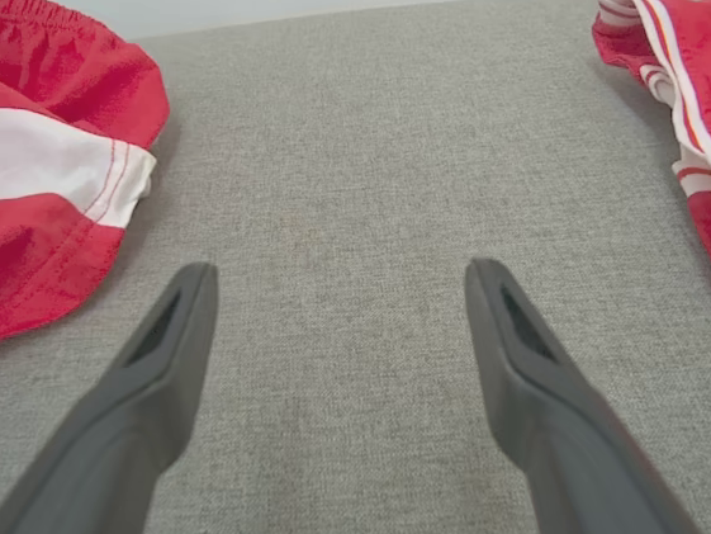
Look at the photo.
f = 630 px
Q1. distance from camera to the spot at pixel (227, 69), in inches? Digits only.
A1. 13.8

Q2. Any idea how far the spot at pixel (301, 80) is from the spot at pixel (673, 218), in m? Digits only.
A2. 0.195

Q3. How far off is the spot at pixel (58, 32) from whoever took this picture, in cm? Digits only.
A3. 26.7

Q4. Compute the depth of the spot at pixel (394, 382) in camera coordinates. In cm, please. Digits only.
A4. 18.6

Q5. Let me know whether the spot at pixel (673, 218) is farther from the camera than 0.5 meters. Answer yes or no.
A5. no

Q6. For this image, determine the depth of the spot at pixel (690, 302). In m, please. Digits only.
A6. 0.194

